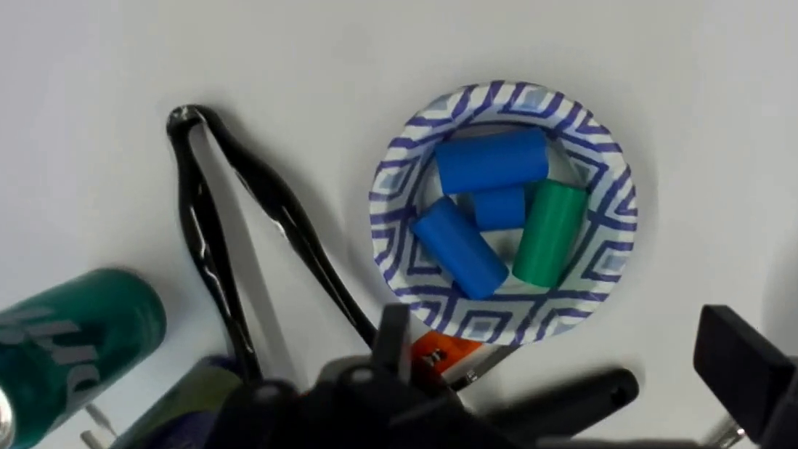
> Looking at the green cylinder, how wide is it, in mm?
31 millimetres.
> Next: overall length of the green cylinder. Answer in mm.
61 millimetres.
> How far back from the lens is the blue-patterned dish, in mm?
307 millimetres.
